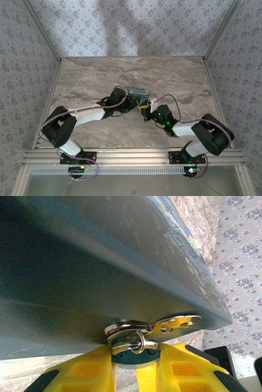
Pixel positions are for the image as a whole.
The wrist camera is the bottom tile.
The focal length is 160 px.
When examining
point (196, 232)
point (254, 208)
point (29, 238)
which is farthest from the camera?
point (254, 208)

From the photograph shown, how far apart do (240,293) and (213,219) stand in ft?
0.88

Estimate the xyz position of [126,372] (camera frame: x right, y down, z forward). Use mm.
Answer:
(-10, 119, 243)

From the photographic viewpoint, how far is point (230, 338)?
1.895ft

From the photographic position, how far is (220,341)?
23.52 inches

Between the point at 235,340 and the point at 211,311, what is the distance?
618 mm

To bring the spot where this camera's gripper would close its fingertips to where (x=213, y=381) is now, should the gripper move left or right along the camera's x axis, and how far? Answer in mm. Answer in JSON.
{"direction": "right", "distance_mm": 27}

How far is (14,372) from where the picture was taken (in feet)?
0.42

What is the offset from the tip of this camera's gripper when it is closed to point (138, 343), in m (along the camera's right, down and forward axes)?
(0.001, -0.011, -0.015)

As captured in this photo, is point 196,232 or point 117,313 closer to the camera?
point 117,313

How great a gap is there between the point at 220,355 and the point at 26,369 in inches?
7.02

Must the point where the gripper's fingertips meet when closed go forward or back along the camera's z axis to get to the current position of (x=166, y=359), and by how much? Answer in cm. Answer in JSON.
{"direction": "back", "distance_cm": 2.1}

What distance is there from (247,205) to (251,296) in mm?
311

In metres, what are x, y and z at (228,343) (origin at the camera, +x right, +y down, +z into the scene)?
(0.350, 0.182, 0.579)

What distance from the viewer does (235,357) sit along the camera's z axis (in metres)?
0.57

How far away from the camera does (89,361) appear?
7.1 centimetres

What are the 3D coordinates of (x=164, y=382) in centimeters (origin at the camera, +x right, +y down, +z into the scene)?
(1.2, 3.5, 6.3)

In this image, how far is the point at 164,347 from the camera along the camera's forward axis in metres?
0.08

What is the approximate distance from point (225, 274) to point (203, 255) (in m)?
0.19

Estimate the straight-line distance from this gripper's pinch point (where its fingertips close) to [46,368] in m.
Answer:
0.10

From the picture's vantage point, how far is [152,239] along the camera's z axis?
5.0cm

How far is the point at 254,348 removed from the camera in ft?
1.75

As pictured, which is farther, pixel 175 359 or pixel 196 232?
pixel 196 232

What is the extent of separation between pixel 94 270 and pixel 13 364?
13.8cm

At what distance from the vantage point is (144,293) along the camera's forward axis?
48mm

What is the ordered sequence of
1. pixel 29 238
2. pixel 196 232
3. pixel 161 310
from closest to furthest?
1. pixel 29 238
2. pixel 161 310
3. pixel 196 232
